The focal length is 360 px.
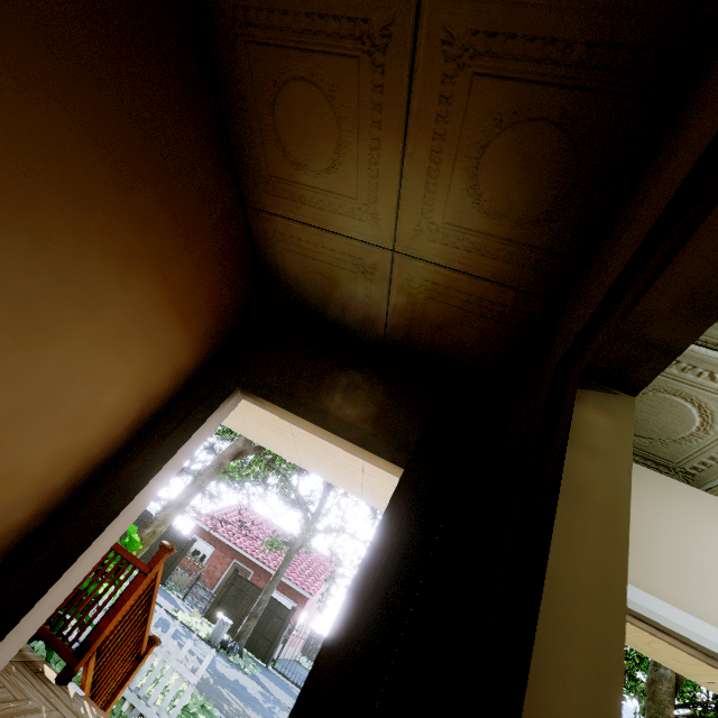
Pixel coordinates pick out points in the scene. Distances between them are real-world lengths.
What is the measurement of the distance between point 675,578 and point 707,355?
1104 millimetres

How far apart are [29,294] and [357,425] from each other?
1656 mm

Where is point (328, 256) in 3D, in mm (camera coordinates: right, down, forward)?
(-186, -618, 2160)

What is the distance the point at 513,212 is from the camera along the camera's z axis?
1.49 m

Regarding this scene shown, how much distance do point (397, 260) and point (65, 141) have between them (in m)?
1.45

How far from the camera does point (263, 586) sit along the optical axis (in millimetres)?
24219

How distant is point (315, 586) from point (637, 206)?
2850 centimetres

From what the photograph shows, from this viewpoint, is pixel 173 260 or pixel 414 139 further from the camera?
pixel 173 260

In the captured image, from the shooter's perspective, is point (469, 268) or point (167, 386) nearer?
point (469, 268)

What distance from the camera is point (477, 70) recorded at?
1236 millimetres

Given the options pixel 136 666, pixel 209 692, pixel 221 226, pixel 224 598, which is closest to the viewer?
pixel 221 226

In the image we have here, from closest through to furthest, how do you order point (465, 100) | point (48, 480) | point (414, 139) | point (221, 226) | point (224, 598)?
1. point (465, 100)
2. point (414, 139)
3. point (48, 480)
4. point (221, 226)
5. point (224, 598)

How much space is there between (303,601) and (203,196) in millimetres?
27702

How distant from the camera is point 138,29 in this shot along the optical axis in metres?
1.37

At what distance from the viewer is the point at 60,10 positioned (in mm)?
1161

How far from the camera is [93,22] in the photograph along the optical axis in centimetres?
125

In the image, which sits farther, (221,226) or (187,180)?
(221,226)

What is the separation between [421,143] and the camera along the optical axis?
1480mm

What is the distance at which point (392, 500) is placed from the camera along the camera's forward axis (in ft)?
3.46

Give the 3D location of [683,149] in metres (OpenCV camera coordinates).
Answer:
(0.79, -0.51, 0.87)

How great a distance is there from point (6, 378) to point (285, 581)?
27.1m

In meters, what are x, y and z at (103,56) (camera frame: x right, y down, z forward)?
(-0.93, -1.10, 1.31)

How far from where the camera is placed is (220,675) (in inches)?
445
